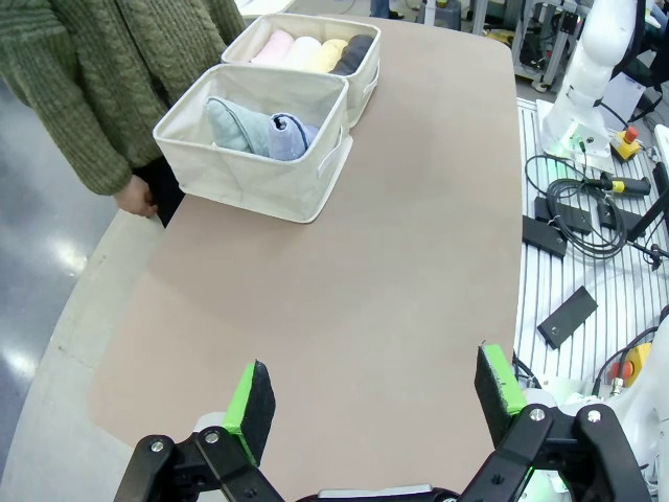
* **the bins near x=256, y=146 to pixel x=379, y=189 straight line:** 22.3cm
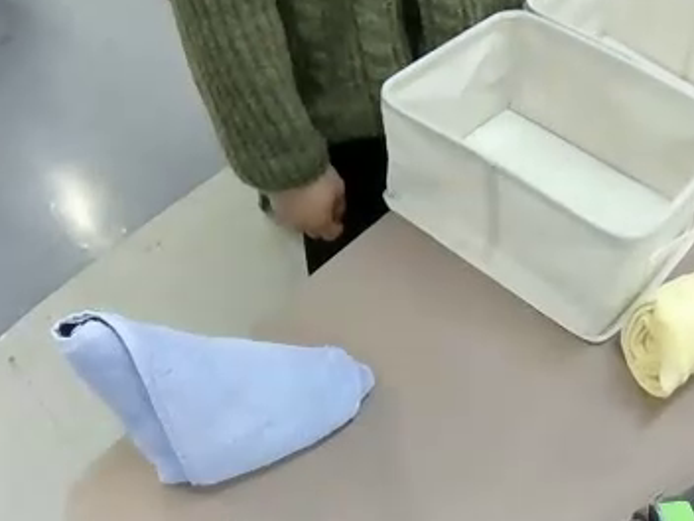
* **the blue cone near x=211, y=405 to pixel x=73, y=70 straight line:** 238.3cm
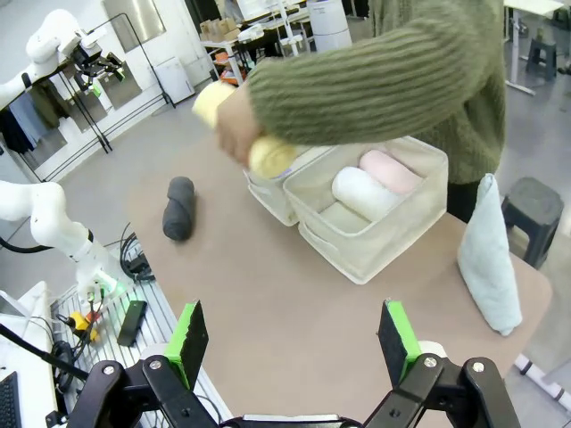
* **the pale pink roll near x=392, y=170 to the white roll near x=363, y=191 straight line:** 8.9cm
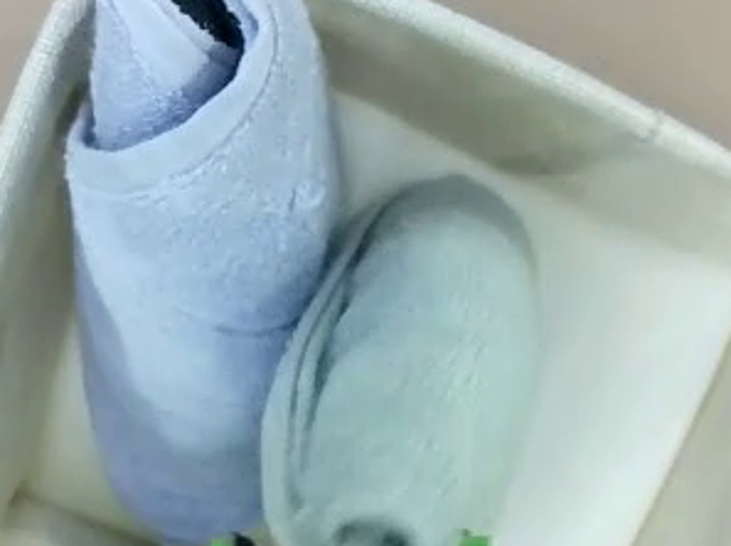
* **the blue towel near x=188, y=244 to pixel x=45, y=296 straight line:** 10.1cm
